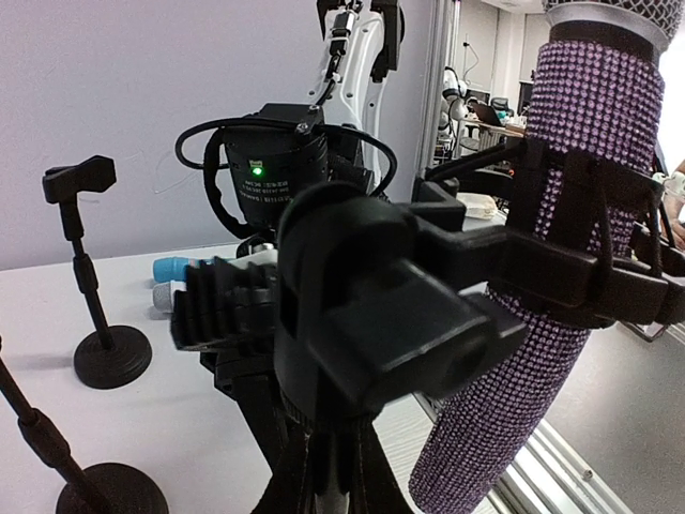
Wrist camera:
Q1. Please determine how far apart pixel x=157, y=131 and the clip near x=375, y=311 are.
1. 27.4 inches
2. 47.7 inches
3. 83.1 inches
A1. 1.

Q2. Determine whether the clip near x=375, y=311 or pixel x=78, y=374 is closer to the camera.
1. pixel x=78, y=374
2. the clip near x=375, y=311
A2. 2.

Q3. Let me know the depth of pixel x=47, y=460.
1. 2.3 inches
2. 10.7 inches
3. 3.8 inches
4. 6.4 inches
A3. 4.

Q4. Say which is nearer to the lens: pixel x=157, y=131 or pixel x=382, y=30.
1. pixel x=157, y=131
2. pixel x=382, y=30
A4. 2.

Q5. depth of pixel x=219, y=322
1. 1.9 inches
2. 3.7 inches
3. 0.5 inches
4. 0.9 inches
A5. 2.

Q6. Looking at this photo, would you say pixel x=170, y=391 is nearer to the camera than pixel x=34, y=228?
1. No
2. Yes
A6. 2.

